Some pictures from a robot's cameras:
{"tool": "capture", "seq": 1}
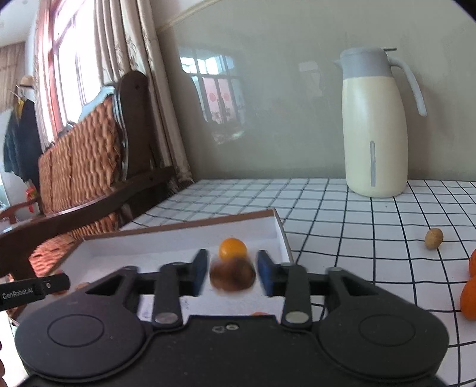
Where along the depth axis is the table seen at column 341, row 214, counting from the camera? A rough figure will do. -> around 32 centimeters
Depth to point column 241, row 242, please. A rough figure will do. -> around 26 centimeters
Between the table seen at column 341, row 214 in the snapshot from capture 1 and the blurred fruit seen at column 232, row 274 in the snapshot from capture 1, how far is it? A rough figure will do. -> around 26 centimeters
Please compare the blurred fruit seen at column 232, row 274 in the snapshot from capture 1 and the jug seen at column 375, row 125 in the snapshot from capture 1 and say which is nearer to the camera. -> the blurred fruit
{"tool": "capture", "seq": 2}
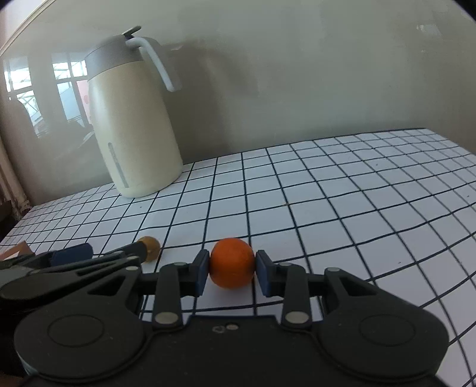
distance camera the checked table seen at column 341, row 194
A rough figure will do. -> around 24 centimeters
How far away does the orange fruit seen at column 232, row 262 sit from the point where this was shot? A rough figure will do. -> around 13 centimeters
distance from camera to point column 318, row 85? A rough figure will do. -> around 37 centimeters
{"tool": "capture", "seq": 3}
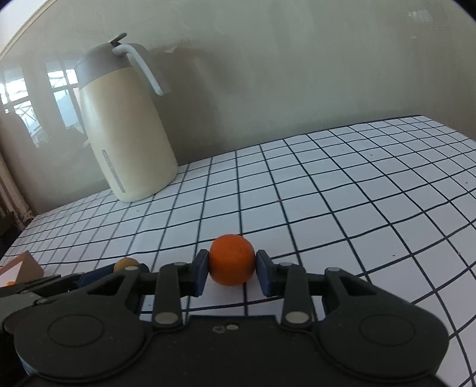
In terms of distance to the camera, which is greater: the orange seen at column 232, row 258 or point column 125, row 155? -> point column 125, row 155
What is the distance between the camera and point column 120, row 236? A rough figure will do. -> around 27 centimeters
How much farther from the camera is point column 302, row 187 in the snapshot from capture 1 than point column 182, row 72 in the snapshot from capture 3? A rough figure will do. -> 9 centimeters
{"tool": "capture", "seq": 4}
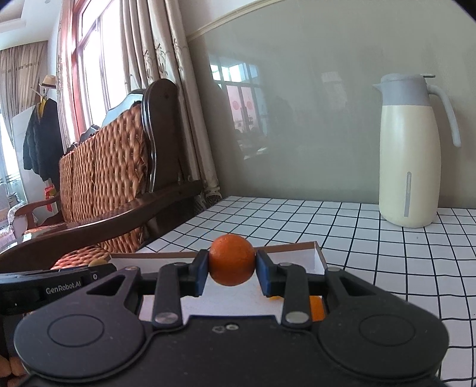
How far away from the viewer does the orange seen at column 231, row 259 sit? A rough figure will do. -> around 13 centimeters
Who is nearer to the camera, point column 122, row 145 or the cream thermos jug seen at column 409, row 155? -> the cream thermos jug seen at column 409, row 155
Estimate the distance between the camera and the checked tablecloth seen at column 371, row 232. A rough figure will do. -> around 33 centimeters
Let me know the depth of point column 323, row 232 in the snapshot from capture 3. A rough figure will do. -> around 19 centimeters
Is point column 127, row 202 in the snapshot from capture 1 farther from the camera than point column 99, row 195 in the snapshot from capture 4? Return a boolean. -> false
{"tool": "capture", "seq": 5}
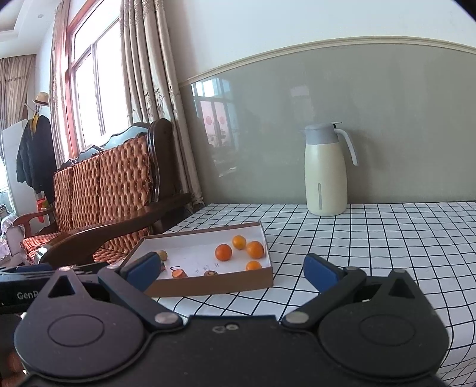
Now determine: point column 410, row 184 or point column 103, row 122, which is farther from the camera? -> point column 103, row 122
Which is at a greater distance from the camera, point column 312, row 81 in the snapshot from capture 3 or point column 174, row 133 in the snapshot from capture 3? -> point column 174, row 133 in the snapshot from capture 3
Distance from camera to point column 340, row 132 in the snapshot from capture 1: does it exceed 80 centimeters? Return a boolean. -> false
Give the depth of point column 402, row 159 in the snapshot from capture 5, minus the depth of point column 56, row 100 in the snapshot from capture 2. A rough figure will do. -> 19 centimeters
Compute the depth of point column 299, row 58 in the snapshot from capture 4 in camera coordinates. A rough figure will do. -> around 44 centimeters
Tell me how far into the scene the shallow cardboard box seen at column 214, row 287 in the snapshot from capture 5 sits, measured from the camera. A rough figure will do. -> around 38 centimeters
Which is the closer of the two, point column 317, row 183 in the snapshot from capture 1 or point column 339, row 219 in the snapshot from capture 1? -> point column 339, row 219 in the snapshot from capture 1
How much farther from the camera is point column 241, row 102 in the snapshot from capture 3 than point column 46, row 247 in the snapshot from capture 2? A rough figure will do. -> 12 centimeters
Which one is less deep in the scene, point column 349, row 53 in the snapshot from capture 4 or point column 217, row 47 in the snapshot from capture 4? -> point column 349, row 53 in the snapshot from capture 4
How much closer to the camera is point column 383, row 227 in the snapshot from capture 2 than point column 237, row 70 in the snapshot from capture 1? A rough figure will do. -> 33 centimeters
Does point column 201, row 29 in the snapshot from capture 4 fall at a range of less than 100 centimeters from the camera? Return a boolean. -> true
